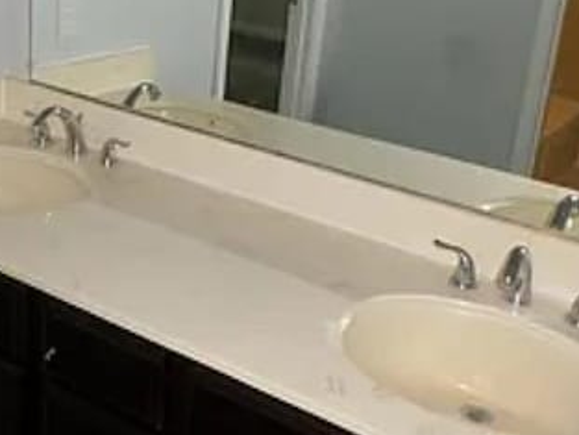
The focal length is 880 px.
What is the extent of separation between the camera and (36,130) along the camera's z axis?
209cm

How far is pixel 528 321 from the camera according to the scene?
4.88 feet

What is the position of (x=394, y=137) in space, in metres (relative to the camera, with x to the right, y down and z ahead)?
(0.21, -0.16, 1.77)

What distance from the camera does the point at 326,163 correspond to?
1786 mm

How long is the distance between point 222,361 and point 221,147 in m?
0.70

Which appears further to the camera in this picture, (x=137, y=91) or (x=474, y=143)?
(x=137, y=91)

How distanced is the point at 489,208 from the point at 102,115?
3.08 ft

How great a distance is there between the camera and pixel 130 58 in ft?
7.01

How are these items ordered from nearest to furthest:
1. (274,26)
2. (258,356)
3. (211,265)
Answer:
1. (258,356)
2. (211,265)
3. (274,26)

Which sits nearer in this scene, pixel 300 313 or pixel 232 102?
pixel 300 313

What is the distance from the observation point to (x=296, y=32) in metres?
1.88

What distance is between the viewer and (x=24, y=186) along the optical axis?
80.9 inches

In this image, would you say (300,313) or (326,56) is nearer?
(300,313)

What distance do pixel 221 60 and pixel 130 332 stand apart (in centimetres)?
81

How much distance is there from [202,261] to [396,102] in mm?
524

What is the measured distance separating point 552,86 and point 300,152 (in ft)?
1.66

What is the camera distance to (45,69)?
2164mm

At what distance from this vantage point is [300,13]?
187 centimetres

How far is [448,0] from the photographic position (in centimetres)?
172

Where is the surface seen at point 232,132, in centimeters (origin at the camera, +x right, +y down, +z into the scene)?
(-13, -19, 194)

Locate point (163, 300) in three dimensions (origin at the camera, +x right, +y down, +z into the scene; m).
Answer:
(-0.21, 0.14, 1.45)

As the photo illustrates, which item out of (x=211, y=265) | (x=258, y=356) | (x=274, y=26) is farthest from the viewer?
(x=274, y=26)

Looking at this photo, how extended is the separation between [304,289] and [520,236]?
0.40 meters
